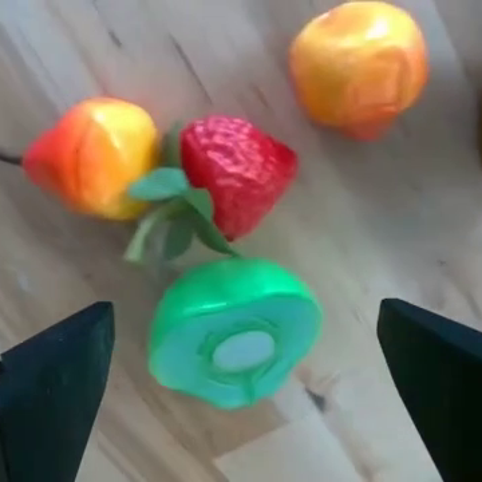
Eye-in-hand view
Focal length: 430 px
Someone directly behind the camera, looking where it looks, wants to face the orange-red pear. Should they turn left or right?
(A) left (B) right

(A)

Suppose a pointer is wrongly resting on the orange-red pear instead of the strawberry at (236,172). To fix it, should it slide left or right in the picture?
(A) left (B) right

(B)

